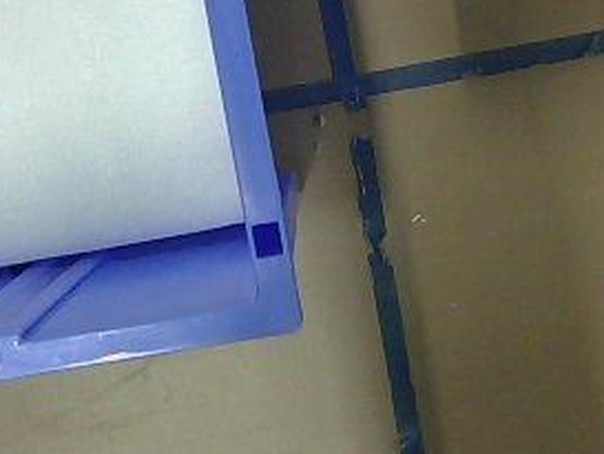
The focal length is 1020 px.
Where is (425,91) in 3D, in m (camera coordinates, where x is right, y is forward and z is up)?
(0.053, 0.436, 0.058)

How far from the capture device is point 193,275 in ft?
1.198

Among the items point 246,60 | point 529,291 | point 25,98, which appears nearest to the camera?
point 246,60

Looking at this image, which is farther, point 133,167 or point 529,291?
point 529,291

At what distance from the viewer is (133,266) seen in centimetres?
39.6

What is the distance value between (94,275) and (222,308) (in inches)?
3.58

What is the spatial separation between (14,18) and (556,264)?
0.819ft

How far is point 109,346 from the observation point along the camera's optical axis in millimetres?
321

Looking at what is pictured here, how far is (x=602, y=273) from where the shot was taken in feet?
1.467

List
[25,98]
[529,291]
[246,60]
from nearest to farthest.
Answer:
[246,60]
[25,98]
[529,291]

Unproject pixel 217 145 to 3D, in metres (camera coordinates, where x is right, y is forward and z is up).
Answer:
(-0.034, 0.407, 0.033)

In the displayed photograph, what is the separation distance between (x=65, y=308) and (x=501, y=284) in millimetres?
194

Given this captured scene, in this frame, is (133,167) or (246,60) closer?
(246,60)

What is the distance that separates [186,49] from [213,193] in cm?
5.8

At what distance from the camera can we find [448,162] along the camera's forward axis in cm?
44.1

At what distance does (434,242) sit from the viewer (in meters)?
0.447

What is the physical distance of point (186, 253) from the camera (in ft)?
1.310

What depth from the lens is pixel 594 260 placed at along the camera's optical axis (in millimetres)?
446

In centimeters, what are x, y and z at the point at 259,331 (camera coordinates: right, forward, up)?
(-1.3, 31.9, -3.2)

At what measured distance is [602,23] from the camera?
42.9 cm

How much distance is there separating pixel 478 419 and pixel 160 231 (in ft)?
0.545

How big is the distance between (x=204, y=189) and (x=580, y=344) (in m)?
0.179

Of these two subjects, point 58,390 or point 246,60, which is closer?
point 246,60
